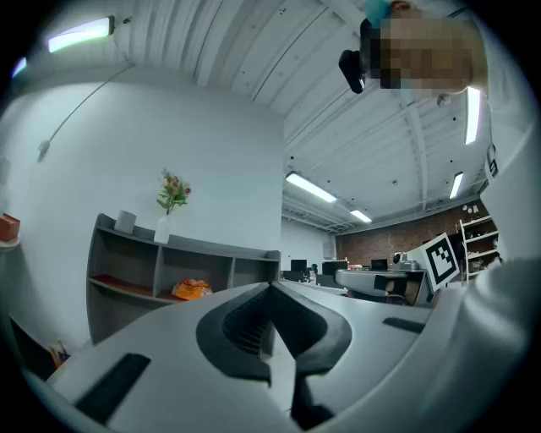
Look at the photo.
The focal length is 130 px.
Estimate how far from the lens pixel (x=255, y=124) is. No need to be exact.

It's 108cm away.

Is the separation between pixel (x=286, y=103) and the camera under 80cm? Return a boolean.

False

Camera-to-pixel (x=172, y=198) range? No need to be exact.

47cm from the camera.

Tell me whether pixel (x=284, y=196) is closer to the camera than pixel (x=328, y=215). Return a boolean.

True

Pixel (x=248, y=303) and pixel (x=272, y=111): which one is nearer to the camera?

I'd say pixel (x=248, y=303).

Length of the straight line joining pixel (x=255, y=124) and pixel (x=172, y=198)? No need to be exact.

It comes to 106cm.

